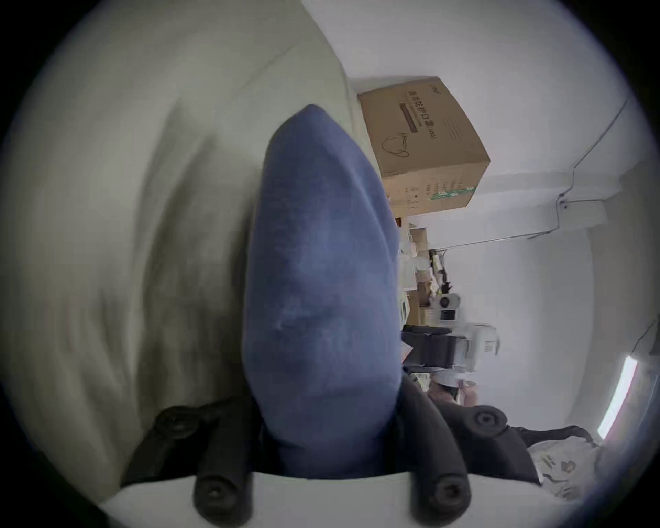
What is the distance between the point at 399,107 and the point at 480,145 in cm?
42.5

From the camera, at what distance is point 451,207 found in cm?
100.5

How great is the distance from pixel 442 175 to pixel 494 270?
9.178 ft

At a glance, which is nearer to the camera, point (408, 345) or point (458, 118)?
point (408, 345)

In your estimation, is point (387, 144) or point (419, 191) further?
point (419, 191)

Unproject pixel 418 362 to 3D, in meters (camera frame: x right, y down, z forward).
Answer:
(0.092, 0.102, 0.175)

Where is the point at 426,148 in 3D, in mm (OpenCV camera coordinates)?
(402, -486, 658)

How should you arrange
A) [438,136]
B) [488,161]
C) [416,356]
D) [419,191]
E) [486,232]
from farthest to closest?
1. [486,232]
2. [419,191]
3. [438,136]
4. [488,161]
5. [416,356]

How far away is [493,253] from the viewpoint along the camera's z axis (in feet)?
8.002

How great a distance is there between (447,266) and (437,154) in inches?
102.11

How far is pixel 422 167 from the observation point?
2.182ft

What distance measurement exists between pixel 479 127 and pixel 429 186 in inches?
36.53

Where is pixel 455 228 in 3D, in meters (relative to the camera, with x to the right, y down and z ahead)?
(1.922, -0.558, 2.568)

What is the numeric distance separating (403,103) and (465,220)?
8.157 ft

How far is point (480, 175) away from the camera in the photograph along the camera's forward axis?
649 millimetres

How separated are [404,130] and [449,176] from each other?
286 mm

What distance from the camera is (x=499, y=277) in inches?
93.02

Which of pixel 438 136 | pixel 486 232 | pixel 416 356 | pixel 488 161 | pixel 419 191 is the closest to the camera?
pixel 416 356

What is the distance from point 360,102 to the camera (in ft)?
2.602

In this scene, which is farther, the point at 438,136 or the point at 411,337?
the point at 438,136

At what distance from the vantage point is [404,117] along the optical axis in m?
0.703

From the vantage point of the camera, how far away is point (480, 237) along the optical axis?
242.8 centimetres

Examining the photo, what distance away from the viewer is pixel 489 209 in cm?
215.5
